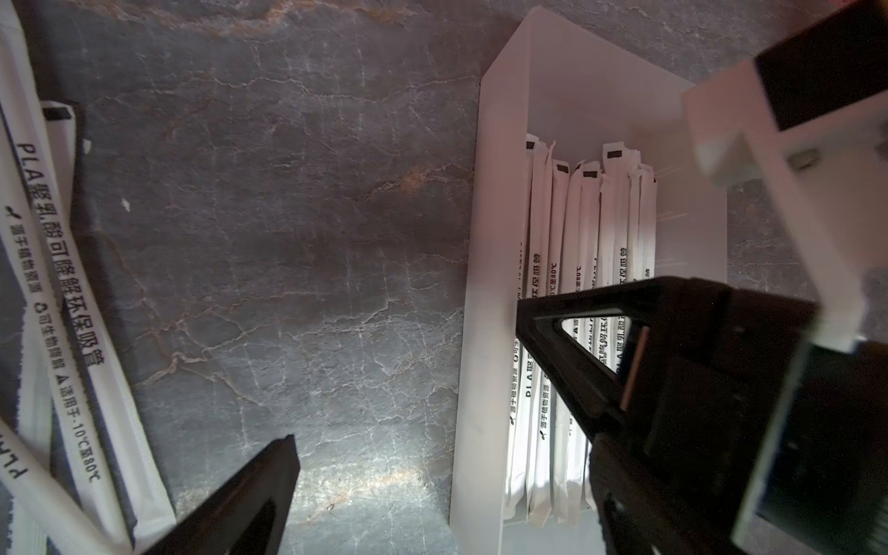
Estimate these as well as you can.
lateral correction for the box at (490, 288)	right
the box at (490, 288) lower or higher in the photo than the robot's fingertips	higher
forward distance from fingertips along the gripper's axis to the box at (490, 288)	3.7 inches
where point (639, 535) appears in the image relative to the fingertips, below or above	below
